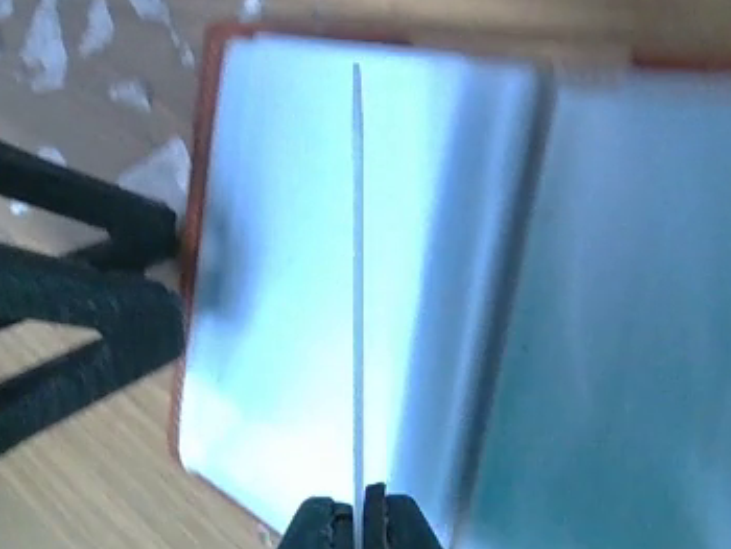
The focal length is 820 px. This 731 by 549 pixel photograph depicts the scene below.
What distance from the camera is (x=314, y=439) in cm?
15.8

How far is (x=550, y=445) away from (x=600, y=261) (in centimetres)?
2.9

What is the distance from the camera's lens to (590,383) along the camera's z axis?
12.0 cm

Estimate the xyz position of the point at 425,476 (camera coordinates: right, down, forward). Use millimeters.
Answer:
(10, 34, 140)

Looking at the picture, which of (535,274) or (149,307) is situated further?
(149,307)

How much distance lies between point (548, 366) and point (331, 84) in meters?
0.065

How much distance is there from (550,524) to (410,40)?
0.087 m

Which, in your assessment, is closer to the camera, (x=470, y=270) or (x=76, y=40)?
(x=470, y=270)

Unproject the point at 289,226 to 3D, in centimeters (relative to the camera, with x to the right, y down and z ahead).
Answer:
(-1.5, -0.9, 15.9)

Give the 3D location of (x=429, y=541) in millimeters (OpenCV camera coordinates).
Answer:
(6, 26, 79)

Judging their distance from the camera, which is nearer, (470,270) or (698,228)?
(698,228)

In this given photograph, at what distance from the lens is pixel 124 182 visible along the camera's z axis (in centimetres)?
21.6

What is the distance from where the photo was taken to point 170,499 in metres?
0.207

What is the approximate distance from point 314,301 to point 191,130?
0.065 m

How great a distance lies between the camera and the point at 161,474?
8.25 inches

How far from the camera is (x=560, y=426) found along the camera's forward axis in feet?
0.405

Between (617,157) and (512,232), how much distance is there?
20 mm

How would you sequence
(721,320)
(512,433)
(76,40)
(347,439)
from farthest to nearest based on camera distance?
(76,40) > (347,439) > (512,433) > (721,320)

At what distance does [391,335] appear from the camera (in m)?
0.142

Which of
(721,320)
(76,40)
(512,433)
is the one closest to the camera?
(721,320)

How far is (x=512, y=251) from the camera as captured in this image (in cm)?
12.7

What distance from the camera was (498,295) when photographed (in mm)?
129
